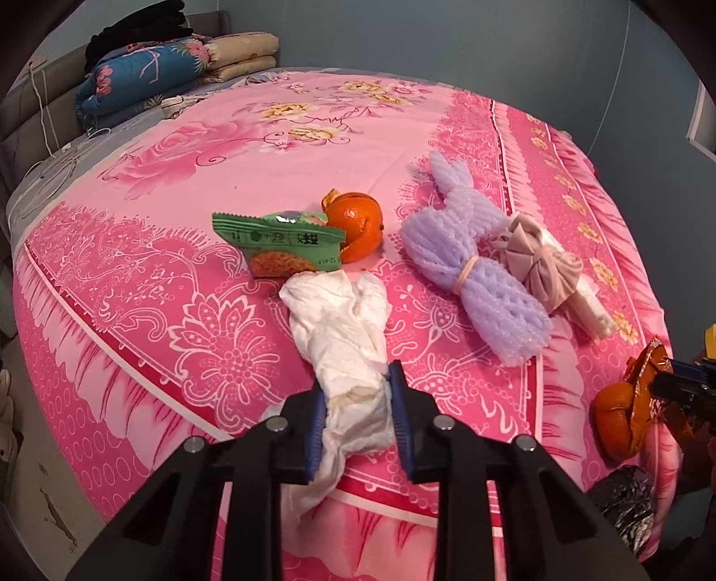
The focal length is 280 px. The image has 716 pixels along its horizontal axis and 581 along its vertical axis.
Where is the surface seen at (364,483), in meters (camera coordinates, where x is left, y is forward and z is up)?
(-0.003, 0.112, -0.086)

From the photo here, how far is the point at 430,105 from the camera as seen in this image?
0.545 meters

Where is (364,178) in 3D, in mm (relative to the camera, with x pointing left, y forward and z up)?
(-7, 292, 144)

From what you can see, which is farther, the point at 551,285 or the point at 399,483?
the point at 551,285

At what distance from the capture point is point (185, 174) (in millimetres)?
284

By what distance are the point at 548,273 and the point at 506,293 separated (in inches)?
1.99

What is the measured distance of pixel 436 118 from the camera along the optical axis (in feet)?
1.550

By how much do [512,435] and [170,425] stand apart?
0.624 feet

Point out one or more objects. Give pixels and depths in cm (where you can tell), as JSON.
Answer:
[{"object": "crumpled white tissue", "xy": [345, 322], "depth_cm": 13.6}, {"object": "pink floral bed", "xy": [224, 161], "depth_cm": 30.7}, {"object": "green snack wrapper", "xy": [273, 242], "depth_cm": 14.8}, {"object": "orange peel", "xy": [613, 425]}]

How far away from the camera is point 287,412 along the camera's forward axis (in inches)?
3.50

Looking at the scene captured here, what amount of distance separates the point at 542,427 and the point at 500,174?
0.367 meters

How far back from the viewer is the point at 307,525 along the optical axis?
0.312 feet

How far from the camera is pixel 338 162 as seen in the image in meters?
0.316

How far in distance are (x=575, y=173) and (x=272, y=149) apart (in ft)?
2.127

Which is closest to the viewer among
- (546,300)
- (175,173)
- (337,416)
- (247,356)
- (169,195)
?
(337,416)

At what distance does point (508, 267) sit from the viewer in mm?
199

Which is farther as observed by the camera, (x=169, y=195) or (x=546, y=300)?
(x=169, y=195)

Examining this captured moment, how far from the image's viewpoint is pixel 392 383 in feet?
0.355
